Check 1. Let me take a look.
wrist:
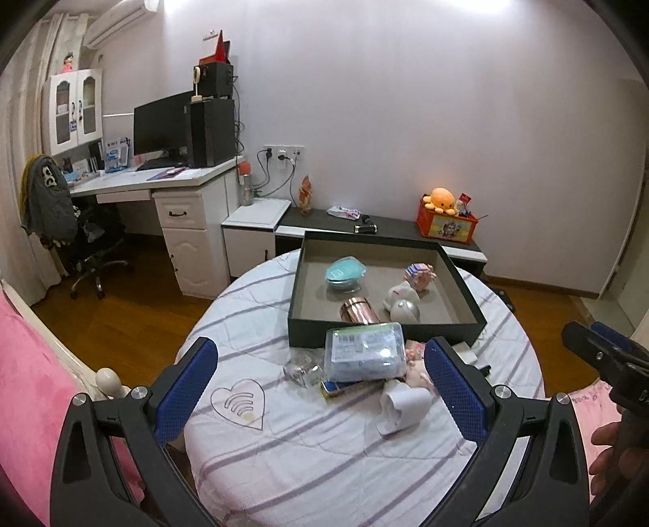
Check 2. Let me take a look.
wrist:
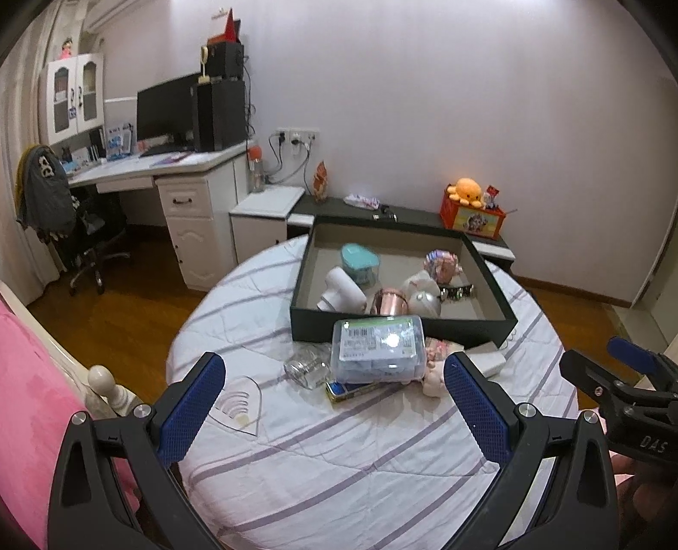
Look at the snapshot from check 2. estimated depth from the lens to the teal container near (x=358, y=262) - 15.0 in.
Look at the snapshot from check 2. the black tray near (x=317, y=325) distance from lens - 11.1 in.
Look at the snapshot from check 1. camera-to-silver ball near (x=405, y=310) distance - 12.8 in.
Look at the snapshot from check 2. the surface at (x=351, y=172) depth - 55.0 in.
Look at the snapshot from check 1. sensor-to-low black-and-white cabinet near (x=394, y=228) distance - 54.2 in.
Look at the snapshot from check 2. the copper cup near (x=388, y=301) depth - 12.0 in.
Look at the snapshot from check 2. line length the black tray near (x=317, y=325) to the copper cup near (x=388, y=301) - 3.5 in.
